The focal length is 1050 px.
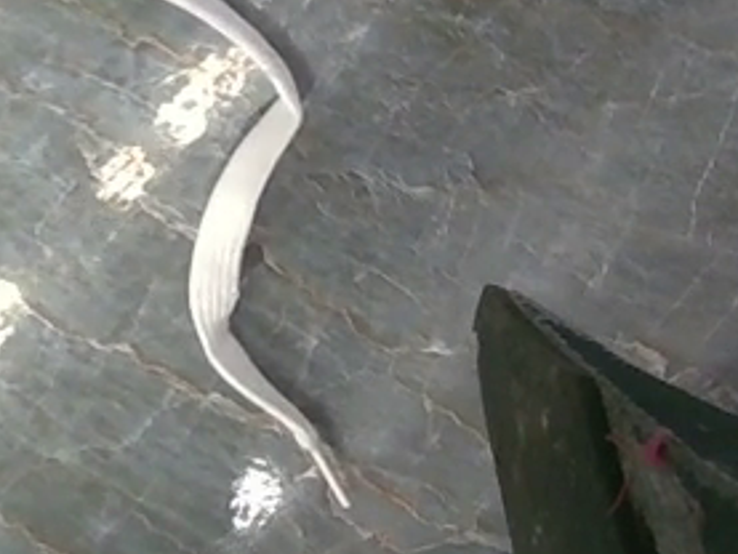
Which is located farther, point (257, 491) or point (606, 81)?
point (257, 491)

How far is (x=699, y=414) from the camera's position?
103 mm

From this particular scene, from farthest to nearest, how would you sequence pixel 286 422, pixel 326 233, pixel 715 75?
pixel 286 422, pixel 326 233, pixel 715 75

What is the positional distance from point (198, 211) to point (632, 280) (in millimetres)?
88

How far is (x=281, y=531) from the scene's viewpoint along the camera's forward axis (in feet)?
0.847

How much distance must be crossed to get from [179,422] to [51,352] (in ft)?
0.110

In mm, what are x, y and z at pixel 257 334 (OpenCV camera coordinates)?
(-25, 12, 227)

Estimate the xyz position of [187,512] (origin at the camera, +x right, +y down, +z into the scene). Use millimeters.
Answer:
(-44, 57, 257)

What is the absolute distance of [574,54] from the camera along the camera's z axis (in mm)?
190

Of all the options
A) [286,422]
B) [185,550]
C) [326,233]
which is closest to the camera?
[326,233]

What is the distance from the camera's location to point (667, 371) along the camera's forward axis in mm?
227

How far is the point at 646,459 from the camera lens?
9.4 cm

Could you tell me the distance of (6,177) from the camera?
0.209 metres

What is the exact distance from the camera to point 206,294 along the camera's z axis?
21.4 centimetres

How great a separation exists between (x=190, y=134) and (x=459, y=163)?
53 mm

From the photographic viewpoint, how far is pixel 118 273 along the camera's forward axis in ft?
0.723

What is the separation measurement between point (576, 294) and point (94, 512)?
0.425 ft

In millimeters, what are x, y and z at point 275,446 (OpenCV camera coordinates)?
(-22, 39, 244)

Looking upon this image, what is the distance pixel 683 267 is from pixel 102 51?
12.1 cm

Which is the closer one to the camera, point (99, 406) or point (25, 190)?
point (25, 190)

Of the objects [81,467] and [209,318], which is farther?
[81,467]

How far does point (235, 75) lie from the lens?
0.195m

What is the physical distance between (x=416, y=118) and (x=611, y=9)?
0.040 m
